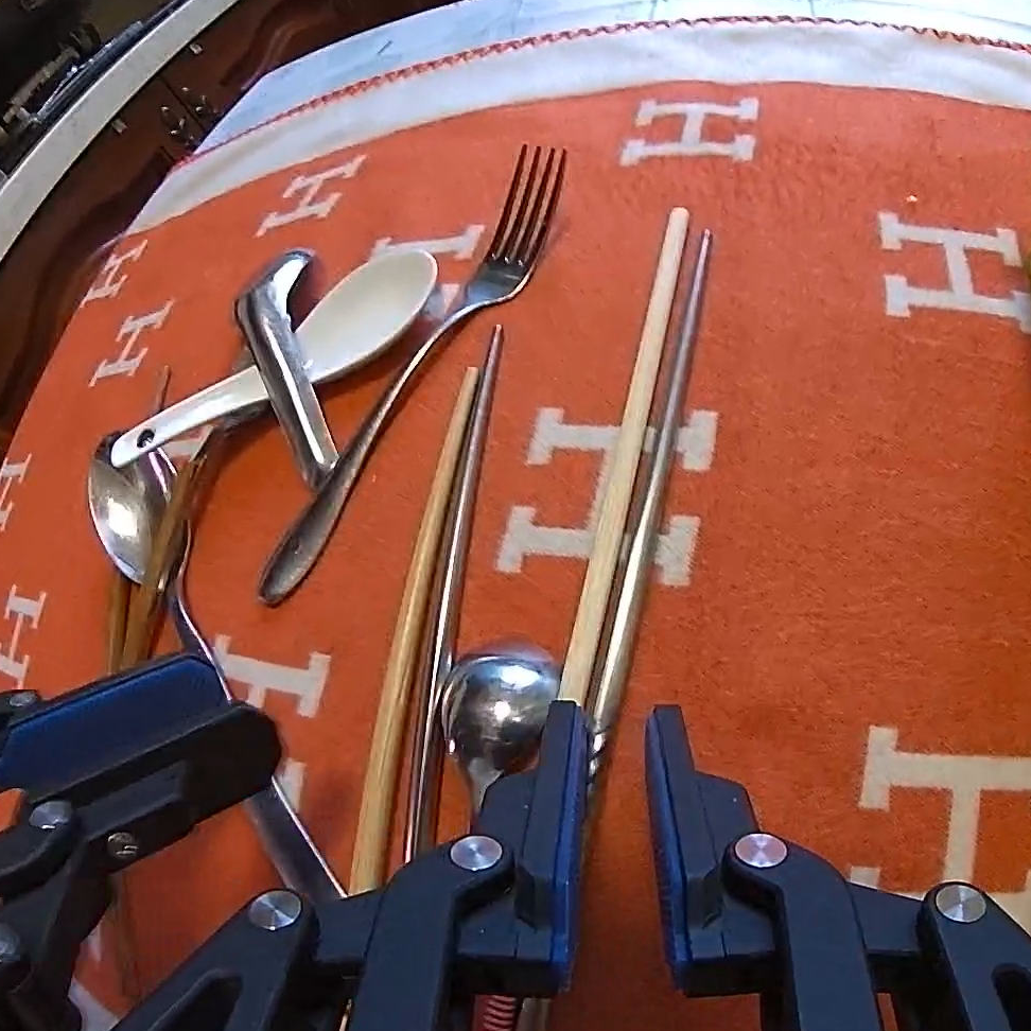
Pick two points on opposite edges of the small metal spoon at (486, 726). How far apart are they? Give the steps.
Real size ≈ 3.2 cm
Edge pixels: (468, 782), (515, 642)
Apparent size = √((515 - 468)² + (782 - 642)²) = 148 px
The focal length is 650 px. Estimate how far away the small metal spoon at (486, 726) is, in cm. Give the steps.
Depth = focal length · real size / apparent size = 650 · 3.2 / 148 = 14.1 cm
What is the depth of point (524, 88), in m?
0.230
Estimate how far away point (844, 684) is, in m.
0.124
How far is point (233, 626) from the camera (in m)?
0.165
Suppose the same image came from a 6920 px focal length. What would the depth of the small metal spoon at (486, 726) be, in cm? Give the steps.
Depth = focal length · real size / apparent size = 6920 · 3.2 / 148 = 149.6 cm
